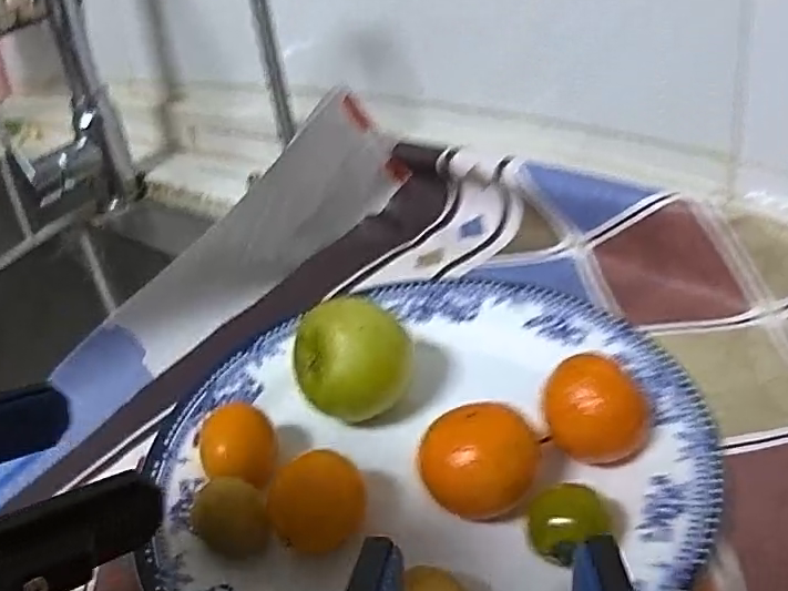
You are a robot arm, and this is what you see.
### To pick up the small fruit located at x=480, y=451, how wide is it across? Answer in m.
around 0.039 m

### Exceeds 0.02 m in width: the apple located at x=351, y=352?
yes

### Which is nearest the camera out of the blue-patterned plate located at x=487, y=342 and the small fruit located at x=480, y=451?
the small fruit

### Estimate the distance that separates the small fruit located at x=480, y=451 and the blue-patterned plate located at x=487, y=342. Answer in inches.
around 3.7 in

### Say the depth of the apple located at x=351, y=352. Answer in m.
around 0.253 m

